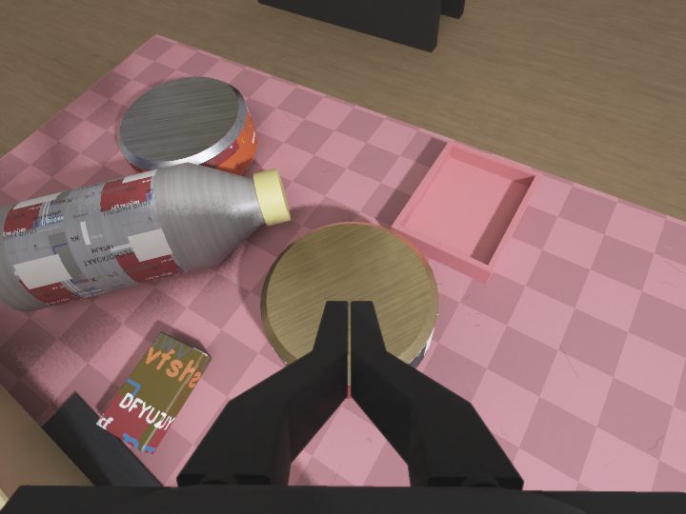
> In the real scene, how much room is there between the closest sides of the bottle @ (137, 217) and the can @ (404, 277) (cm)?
1.7
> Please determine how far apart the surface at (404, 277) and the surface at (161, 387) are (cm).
13.0
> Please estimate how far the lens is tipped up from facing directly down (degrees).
31
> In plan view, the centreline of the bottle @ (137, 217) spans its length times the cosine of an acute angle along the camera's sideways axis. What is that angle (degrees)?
14
